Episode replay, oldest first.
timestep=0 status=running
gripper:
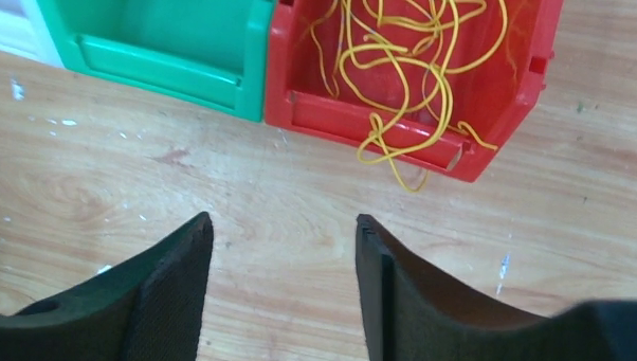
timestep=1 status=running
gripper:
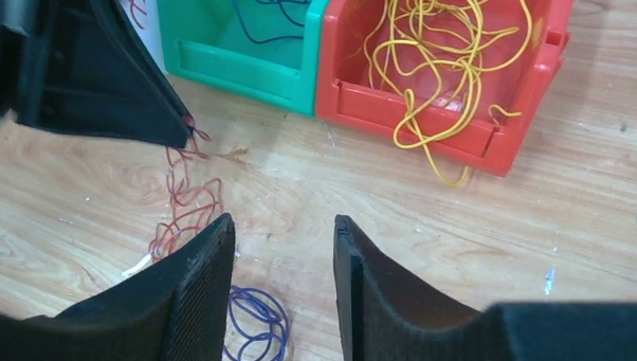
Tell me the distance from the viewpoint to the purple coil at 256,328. 28.9 cm.
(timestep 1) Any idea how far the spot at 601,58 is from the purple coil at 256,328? 27.8 cm.
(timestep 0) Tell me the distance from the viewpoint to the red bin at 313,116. 24.1 cm.
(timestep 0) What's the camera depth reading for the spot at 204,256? 14.0 cm.
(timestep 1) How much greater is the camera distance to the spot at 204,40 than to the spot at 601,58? 4.9 cm.
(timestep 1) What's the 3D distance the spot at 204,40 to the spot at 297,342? 22.6 cm.
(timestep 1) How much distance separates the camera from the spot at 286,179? 31.4 cm.
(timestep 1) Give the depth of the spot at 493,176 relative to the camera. 28.4 cm.
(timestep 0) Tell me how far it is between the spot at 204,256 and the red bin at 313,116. 12.0 cm.
